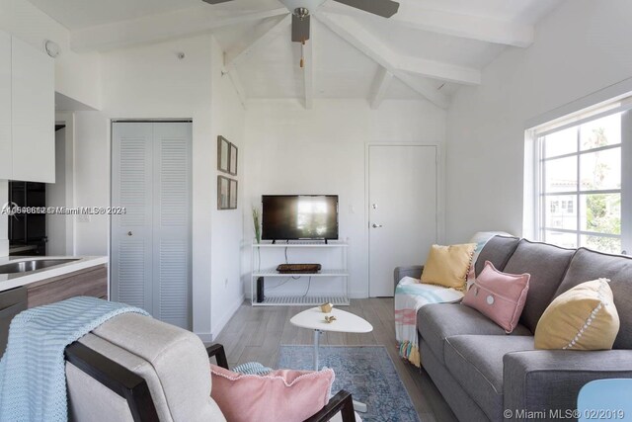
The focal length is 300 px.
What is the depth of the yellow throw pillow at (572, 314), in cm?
119.5
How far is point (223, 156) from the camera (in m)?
3.02
